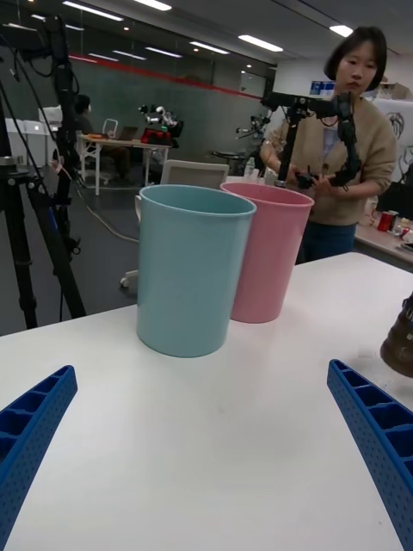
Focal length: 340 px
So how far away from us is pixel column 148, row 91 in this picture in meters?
5.05
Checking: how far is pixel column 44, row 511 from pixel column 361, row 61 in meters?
1.45
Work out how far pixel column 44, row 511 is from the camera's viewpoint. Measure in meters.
0.26
